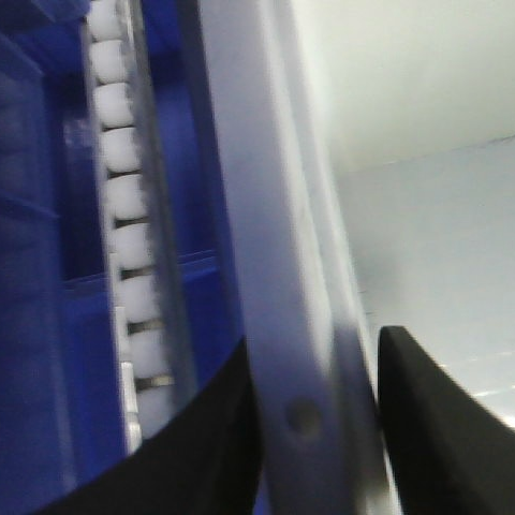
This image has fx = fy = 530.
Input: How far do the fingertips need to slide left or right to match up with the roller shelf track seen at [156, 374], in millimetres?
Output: 96 mm left.
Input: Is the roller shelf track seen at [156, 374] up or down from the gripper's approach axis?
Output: Down.
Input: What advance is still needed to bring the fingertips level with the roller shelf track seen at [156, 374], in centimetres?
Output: 16.8 cm.
